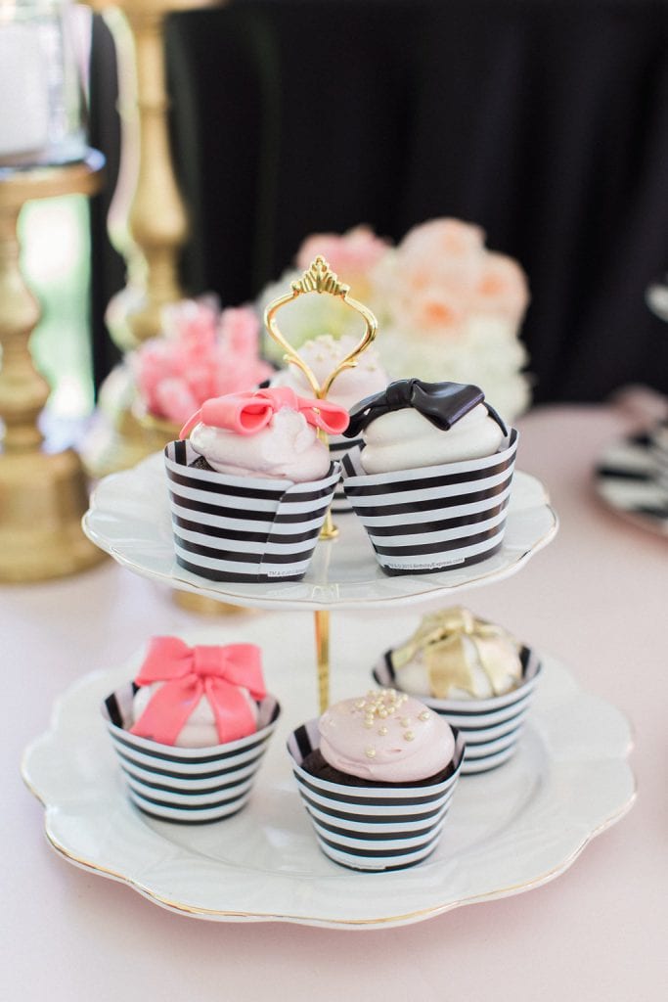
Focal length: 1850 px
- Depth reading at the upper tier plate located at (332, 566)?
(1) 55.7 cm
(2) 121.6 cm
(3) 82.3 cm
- (3) 82.3 cm
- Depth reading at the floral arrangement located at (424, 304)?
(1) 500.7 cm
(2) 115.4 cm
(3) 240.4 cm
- (2) 115.4 cm
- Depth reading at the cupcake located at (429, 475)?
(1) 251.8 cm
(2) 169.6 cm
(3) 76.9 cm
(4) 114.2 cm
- (3) 76.9 cm
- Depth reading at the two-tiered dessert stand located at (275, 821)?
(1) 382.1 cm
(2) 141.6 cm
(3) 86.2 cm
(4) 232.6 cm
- (3) 86.2 cm
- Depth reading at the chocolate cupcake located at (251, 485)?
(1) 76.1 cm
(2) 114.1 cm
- (1) 76.1 cm
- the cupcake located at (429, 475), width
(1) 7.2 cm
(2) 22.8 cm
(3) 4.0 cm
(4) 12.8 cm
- (1) 7.2 cm
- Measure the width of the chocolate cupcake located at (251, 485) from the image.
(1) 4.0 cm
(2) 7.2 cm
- (2) 7.2 cm
